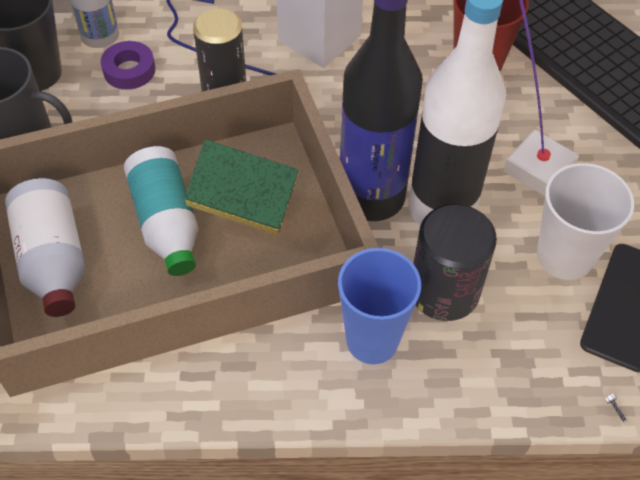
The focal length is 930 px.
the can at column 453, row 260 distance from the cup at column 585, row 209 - 198 mm.
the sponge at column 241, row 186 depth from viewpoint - 944 mm.
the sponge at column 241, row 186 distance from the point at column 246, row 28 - 327 mm.
